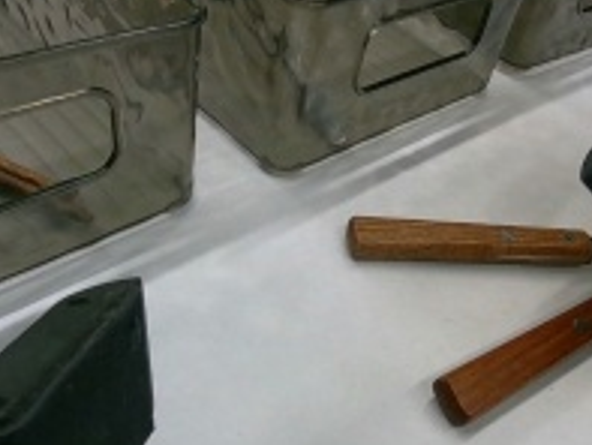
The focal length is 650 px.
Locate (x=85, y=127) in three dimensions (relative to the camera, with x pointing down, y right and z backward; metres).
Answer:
(-0.038, -0.085, -0.277)

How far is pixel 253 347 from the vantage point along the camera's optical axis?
211 mm

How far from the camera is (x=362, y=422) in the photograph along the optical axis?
19.5 cm

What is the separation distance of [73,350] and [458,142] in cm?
26.2

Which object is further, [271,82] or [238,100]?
[238,100]

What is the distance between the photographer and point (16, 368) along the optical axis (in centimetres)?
7.3

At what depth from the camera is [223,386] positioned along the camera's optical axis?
199 mm

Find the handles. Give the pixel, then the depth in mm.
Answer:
(470,239), 245 mm

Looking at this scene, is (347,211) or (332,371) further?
(347,211)

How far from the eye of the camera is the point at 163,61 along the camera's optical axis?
20.4cm

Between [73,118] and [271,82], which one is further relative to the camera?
[73,118]

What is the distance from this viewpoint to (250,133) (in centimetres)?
27.4

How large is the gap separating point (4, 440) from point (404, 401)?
15.7 cm

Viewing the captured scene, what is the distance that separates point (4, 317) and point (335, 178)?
0.137 m

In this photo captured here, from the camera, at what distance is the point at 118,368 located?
0.087 meters

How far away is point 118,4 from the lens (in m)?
0.243

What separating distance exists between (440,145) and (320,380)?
0.487ft

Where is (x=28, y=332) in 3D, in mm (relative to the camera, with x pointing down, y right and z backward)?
(14, -33, -82)
